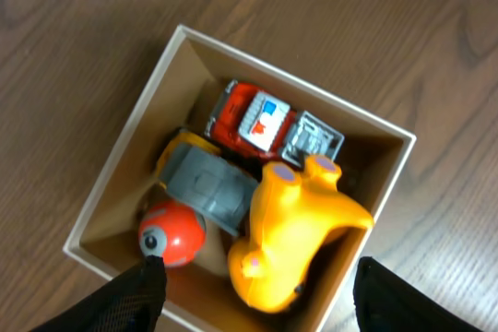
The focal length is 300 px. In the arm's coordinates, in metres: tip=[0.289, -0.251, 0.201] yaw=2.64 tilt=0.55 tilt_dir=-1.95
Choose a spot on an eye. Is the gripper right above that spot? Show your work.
Eye: at (150, 242)
Going straight down, the gripper lands at: (264, 234)
Gap right in the picture ≈ -0.091 m
Gap up in the picture ≈ -0.013 m
Picture right, in the arm's axes = (cos(yaw), sin(yaw)) = (cos(2.64), sin(2.64)) = (-0.877, 0.481)
Picture up, in the arm's axes = (-sin(yaw), cos(yaw)) = (-0.481, -0.877)
Move = gap right × picture right + gap up × picture up = -0.091 × (-0.877, 0.481) + (-0.013) × (-0.481, -0.877) = (0.086, -0.032) m
New position = tip + move = (0.289, -0.251) + (0.086, -0.032) = (0.375, -0.283) m
Distance to move = √(0.086² + (-0.032)²) = 0.092 m
Lined up (within 0.02 m)? 0.092 ≥ 0.02, so no
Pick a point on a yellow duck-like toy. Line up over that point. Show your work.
Yellow duck-like toy: at (294, 226)
Going straight down, the gripper lands at: (264, 234)
Gap right in the picture ≈ 0.019 m
Gap up in the picture ≈ 0.005 m
Picture right, in the arm's axes = (cos(yaw), sin(yaw)) = (cos(2.64), sin(2.64)) = (-0.877, 0.481)
Picture up, in the arm's axes = (-sin(yaw), cos(yaw)) = (-0.481, -0.877)
Move = gap right × picture right + gap up × picture up = 0.019 × (-0.877, 0.481) + 0.005 × (-0.481, -0.877) = (-0.019, 0.005) m
New position = tip + move = (0.289, -0.251) + (-0.019, 0.005) = (0.270, -0.246) m
Distance to move = √((-0.019)² + 0.005²) = 0.01965 m
Lined up before moving (within 0.02 m)? 0.01965 < 0.02, so yes
